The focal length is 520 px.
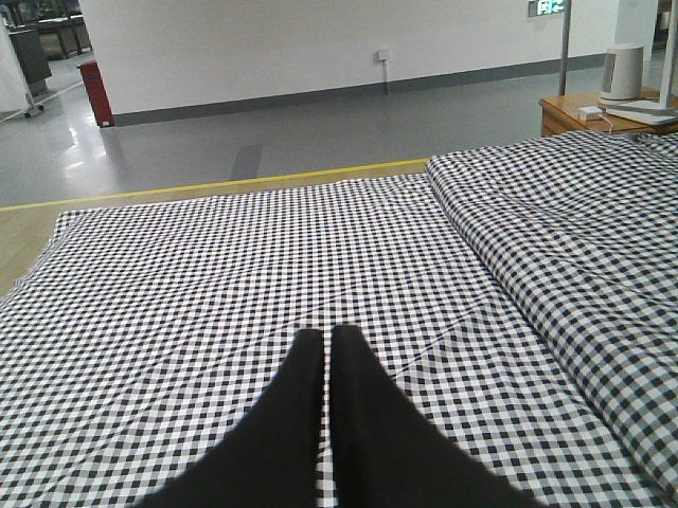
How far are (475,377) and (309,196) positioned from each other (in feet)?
2.63

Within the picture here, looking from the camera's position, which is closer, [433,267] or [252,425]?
[252,425]

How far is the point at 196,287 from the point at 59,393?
12.56 inches

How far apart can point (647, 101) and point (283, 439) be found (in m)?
2.05

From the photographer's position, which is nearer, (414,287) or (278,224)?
(414,287)

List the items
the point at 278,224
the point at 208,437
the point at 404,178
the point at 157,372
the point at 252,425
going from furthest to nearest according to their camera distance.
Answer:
the point at 404,178 > the point at 278,224 > the point at 157,372 > the point at 208,437 > the point at 252,425

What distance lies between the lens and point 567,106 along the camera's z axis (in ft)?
6.10

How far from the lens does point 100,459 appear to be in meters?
0.69

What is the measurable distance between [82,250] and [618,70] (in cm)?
175.2

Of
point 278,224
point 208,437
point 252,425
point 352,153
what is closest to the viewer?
point 252,425

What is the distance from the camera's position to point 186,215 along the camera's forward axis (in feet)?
4.71

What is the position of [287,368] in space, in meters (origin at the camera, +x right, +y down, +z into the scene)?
(-0.007, 0.024, 0.094)

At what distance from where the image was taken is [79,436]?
735 millimetres

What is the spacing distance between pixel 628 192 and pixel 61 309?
3.729ft

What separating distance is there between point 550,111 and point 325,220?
1.13 meters

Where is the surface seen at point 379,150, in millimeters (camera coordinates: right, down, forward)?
(341, -522, 3338)

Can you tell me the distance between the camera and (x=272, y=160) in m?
3.45

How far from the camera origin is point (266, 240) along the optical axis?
1221 millimetres

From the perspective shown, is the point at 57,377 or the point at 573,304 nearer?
the point at 573,304

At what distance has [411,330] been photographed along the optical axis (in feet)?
2.78

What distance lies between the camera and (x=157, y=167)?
3.63 metres

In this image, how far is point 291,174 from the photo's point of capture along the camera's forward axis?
315.2 centimetres

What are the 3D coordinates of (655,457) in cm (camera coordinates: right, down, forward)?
(34.0, 23.3, 54.4)
